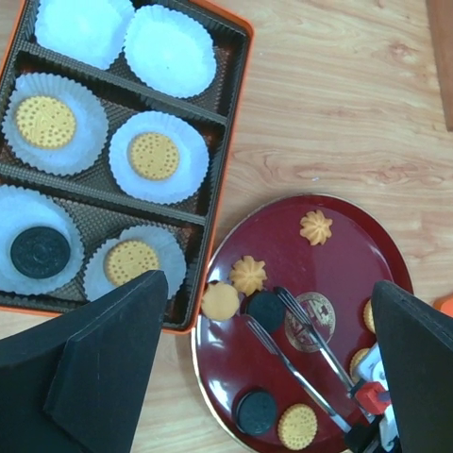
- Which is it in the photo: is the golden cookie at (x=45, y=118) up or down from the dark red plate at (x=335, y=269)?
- up
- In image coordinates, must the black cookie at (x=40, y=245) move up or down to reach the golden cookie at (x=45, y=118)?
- up
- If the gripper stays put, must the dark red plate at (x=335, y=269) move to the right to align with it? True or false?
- false
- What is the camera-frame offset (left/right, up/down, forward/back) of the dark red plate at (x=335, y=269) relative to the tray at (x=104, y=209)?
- right 23.8 cm; down 6.7 cm; forward 12.3 cm
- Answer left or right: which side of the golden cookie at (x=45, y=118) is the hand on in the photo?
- right
